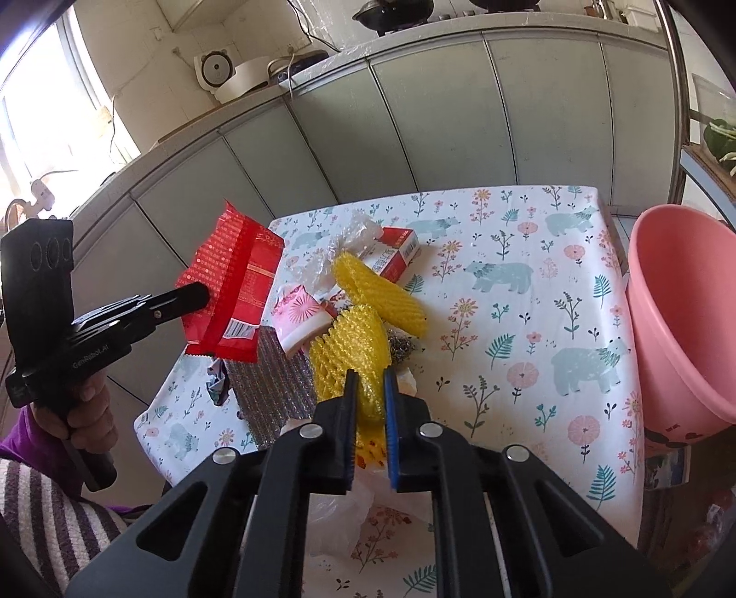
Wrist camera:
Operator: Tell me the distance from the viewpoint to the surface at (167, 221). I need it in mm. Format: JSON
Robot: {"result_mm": 574}
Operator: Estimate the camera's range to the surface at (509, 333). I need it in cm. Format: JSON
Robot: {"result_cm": 19.8}
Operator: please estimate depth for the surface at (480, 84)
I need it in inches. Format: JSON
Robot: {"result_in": 25.3}
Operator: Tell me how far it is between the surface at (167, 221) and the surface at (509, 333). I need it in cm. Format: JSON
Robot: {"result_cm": 76.9}
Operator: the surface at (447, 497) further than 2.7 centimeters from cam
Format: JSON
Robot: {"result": true}
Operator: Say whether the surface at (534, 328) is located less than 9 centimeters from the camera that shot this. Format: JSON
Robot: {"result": false}
